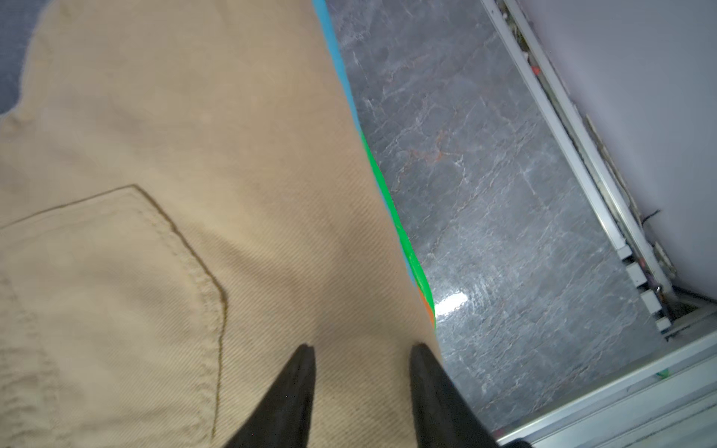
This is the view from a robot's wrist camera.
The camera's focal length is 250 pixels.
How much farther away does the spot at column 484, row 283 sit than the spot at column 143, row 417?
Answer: Close to 0.136 meters.
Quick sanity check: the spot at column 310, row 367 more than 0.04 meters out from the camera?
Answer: Yes.
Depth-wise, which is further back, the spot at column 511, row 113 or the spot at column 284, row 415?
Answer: The more distant is the spot at column 511, row 113.
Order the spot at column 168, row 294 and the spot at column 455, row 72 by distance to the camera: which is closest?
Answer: The spot at column 168, row 294, by the look of it.
